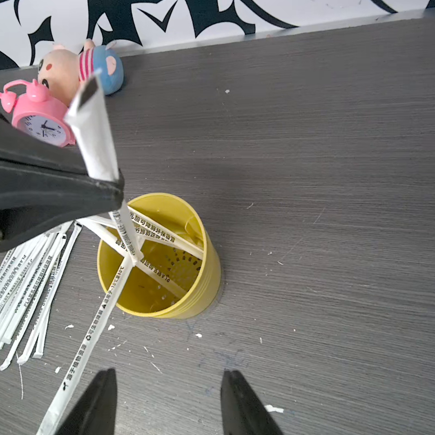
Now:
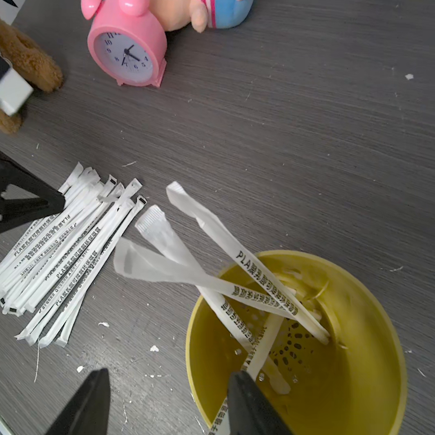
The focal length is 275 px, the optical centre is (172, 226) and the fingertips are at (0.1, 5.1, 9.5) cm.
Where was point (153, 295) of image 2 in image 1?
[102, 289]
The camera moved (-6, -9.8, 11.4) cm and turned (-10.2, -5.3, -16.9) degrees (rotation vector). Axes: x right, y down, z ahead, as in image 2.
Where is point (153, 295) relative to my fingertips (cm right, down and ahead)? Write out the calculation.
Same point in image 1: (102, 289)
Lens distortion: small
Without the rotation = (102, 289) rotated by (10.2, 5.3, 16.9) degrees = (122, 221)
Parallax in y = 221 - 295 = -74 px
Pixels from centre = 221 - 226 = -5 px
Depth = (focal length × move down - pixels from centre × move ahead) / parallax = (275 × (-9.8) - (-5) × 11.4) / (-74) = (-2695 - (-57)) / (-74) = -2638 / (-74) = 35.6 cm
Right of the camera ≈ -2.5 cm
Down from the camera ≈ 8.4 cm
From the fingertips = (right, down, depth) - fingertips = (-2.5, 8.4, 35.6) - (0.1, 5.1, 9.5) = (-2.6, 3.3, 26.1) cm
Between the fingers? no
